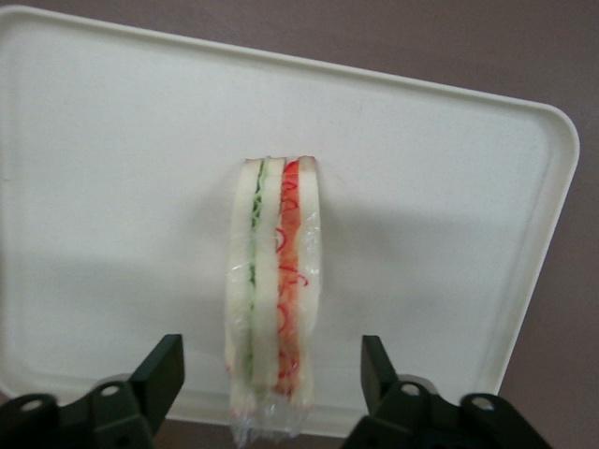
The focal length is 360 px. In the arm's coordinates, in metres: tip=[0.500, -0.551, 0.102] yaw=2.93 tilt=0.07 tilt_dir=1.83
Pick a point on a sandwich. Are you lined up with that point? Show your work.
Sandwich: at (273, 291)
Spot straight below the gripper: (275, 334)
Error right in the image ≈ -0.001 m
Error up in the image ≈ 0.019 m
Image right, in the arm's axes = (cos(yaw), sin(yaw)) = (cos(2.93), sin(2.93)) = (-0.978, 0.210)
Image up, in the arm's axes = (-sin(yaw), cos(yaw)) = (-0.210, -0.978)
Move = error right * image right + error up * image up = -0.001 * (-0.978, 0.210) + 0.019 * (-0.210, -0.978) = (-0.003, -0.019) m
New position = tip + move = (0.500, -0.551) + (-0.003, -0.019) = (0.497, -0.570) m
Distance to move = sqrt((-0.003)^2 + (-0.019)^2) = 0.019 m
Lined up (within 0.02 m)? 0.019 < 0.02, so yes
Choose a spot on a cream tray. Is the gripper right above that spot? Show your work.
Cream tray: at (123, 187)
Spot straight below the gripper: (275, 334)
Error right in the image ≈ -0.104 m
Error up in the image ≈ 0.061 m
Image right, in the arm's axes = (cos(yaw), sin(yaw)) = (cos(2.93), sin(2.93)) = (-0.978, 0.210)
Image up, in the arm's axes = (-sin(yaw), cos(yaw)) = (-0.210, -0.978)
Move = error right * image right + error up * image up = -0.104 * (-0.978, 0.210) + 0.061 * (-0.210, -0.978) = (0.089, -0.081) m
New position = tip + move = (0.500, -0.551) + (0.089, -0.081) = (0.589, -0.632) m
Distance to move = sqrt(0.089^2 + (-0.081)^2) = 0.120 m
Lined up (within 0.02 m)? 0.120 >= 0.02, so no
